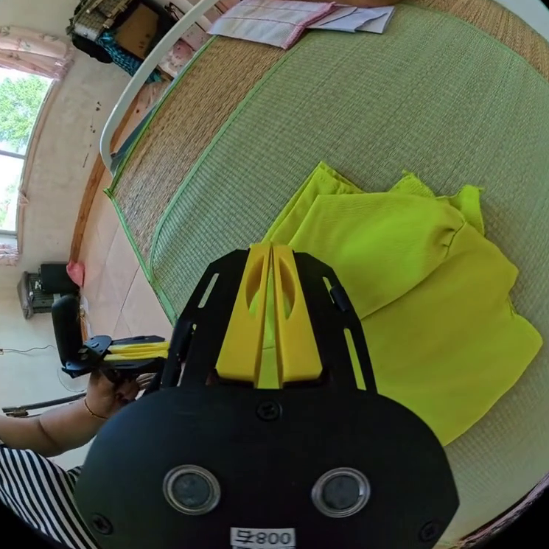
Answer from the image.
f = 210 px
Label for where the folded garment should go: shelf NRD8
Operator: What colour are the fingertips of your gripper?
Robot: Yellow
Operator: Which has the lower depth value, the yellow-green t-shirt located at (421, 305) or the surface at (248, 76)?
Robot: the yellow-green t-shirt located at (421, 305)
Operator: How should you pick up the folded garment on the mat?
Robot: Pinch the fabric gently and lift slowly
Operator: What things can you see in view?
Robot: Folded garment, woven mat, window, curtain, two grippers, person's arm
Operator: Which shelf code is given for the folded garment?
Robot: NRD8
